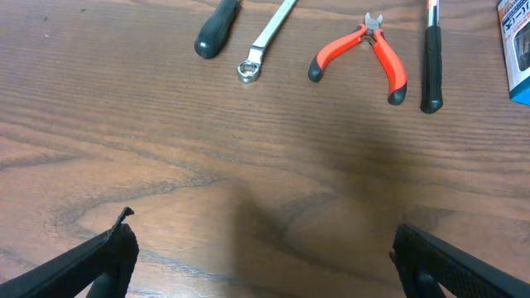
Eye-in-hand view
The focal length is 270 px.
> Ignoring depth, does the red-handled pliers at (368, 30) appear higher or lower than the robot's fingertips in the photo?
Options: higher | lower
higher
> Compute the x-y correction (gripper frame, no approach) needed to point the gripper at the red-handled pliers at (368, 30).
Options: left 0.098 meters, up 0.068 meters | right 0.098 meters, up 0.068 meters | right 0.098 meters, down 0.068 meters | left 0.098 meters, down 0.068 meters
right 0.098 meters, up 0.068 meters
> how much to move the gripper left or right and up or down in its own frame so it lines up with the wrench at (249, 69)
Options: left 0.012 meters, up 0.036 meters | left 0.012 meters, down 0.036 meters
left 0.012 meters, up 0.036 meters
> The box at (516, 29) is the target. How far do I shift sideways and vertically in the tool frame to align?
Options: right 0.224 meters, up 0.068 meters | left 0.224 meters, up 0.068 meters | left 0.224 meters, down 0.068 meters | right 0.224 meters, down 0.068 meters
right 0.224 meters, up 0.068 meters
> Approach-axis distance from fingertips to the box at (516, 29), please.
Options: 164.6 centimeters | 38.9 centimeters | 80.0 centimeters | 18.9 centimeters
18.9 centimeters
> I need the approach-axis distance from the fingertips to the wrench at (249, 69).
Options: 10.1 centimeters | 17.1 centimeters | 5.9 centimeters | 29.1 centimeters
17.1 centimeters
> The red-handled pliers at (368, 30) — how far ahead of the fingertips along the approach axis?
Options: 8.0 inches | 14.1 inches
8.0 inches
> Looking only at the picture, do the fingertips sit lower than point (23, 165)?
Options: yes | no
yes
